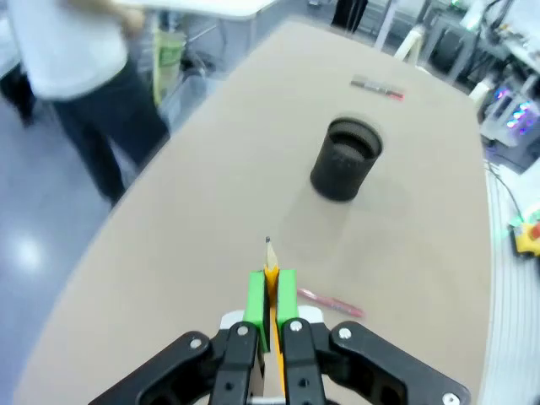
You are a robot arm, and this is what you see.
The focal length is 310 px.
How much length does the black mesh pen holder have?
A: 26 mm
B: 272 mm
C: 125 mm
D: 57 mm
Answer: C: 125 mm
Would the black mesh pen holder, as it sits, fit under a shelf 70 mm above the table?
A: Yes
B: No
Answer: B: No
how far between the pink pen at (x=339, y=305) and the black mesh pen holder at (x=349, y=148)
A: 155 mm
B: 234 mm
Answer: B: 234 mm
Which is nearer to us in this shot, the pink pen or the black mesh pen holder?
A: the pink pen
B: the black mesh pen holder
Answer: A: the pink pen
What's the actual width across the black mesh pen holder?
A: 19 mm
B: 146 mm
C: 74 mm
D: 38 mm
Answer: C: 74 mm
